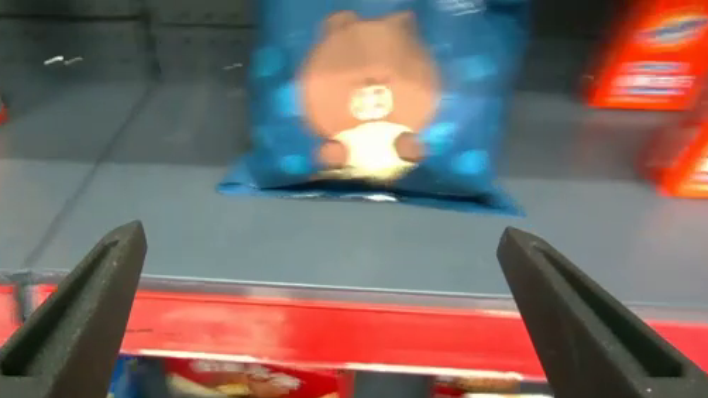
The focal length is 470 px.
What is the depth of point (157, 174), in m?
0.36
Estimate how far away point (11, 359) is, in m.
0.08
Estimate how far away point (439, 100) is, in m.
0.29
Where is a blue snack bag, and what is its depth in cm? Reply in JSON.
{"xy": [381, 78], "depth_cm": 27.9}
